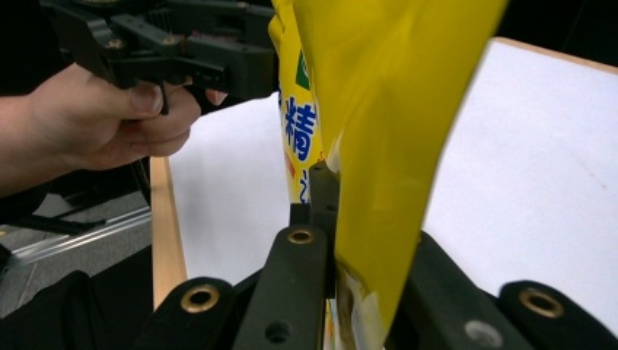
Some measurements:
3D dist the point at (349, 210) to the point at (410, 43) - 0.036 m
3D dist the point at (486, 80) to the point at (535, 218) - 0.229 m
3D dist the point at (560, 317) to the point at (145, 225) - 1.303 m
closest to lens, the point at (410, 43) or the point at (486, 80) - the point at (410, 43)
nearer of the point at (145, 225) and the point at (108, 94) - the point at (108, 94)
the point at (560, 317) depth estimate - 0.054 m
camera proximity the point at (535, 218) vs the point at (349, 210) - the point at (349, 210)
